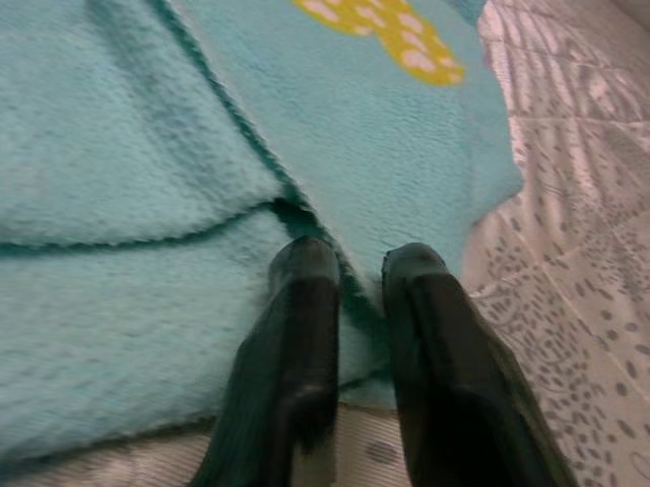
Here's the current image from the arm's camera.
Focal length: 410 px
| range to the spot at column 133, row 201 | 0.09 m. |
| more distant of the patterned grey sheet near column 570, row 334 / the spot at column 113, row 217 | The patterned grey sheet near column 570, row 334. |
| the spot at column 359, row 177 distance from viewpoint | 0.13 m. |
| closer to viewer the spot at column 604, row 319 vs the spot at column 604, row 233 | The spot at column 604, row 319. |
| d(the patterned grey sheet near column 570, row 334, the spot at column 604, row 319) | 0.03 m. |
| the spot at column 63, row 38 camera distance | 0.11 m. |
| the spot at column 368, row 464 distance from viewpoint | 0.10 m. |
